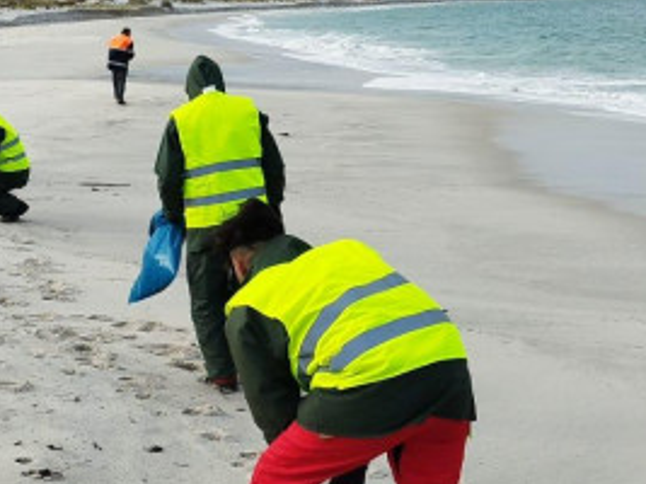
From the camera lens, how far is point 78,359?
612 centimetres

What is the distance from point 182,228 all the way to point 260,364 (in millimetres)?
2843

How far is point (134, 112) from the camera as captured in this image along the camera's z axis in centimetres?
1934

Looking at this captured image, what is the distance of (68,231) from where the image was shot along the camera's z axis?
981 cm

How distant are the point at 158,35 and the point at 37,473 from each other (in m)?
51.7

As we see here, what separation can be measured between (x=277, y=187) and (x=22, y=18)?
71.7 m

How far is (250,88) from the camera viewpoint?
2482 cm

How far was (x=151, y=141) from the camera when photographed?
622 inches

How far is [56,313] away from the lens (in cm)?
705

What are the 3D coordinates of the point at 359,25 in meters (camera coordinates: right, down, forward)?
(2.13, -12.54, 73.90)

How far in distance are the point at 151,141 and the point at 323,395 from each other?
42.6 feet

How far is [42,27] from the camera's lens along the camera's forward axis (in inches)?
2280

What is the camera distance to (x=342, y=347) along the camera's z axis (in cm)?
304

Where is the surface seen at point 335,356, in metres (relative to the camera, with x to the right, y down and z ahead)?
(0.03, 0.27, 3.05)

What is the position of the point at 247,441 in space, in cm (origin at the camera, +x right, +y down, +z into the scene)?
(-30, 80, 520)

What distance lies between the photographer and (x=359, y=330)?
3.04 meters

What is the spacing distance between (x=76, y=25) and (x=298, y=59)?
28.8m

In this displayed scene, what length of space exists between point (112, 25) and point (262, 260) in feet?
201
